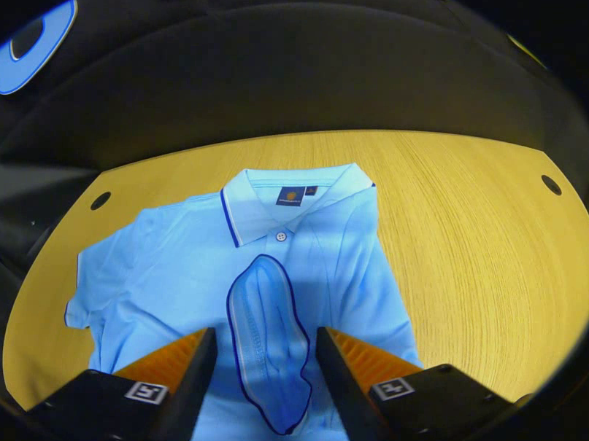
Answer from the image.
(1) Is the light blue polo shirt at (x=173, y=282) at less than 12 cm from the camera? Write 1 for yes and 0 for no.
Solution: 0
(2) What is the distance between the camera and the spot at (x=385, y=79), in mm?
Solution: It's about 259 mm away.
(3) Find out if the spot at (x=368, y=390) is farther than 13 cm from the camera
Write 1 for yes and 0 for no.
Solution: 0
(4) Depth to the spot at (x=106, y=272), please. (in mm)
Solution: Roughly 203 mm from the viewpoint.
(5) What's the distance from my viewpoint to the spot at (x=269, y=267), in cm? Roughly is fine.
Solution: 19 cm or so.
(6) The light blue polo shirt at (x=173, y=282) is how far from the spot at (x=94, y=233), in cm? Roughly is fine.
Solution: Just about 21 cm.
